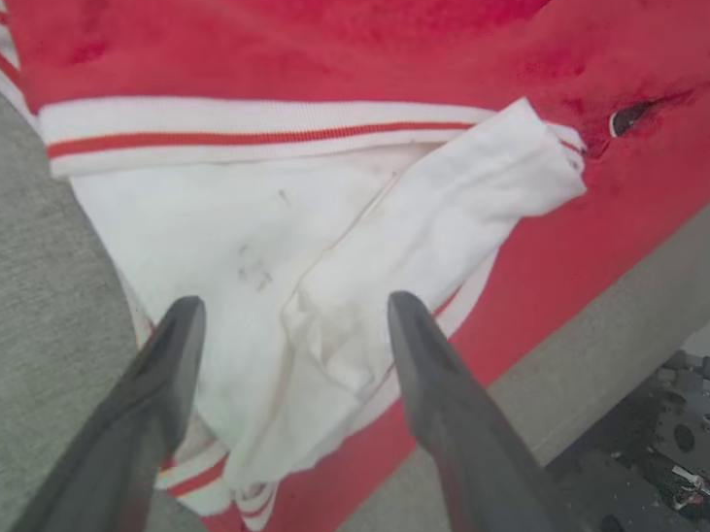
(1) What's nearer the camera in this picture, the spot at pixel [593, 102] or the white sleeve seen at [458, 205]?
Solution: white sleeve seen at [458, 205]
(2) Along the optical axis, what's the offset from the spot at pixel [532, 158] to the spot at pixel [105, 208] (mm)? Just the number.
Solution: -22
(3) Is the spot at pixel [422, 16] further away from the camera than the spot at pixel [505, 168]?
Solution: Yes.
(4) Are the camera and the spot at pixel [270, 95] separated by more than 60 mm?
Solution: Yes.
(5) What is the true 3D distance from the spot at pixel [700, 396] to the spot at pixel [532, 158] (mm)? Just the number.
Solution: 488
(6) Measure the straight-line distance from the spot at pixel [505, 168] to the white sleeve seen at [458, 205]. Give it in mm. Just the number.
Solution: 18
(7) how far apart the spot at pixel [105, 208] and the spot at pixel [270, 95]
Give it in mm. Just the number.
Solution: 63
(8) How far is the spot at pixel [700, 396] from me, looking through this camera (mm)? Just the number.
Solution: 498
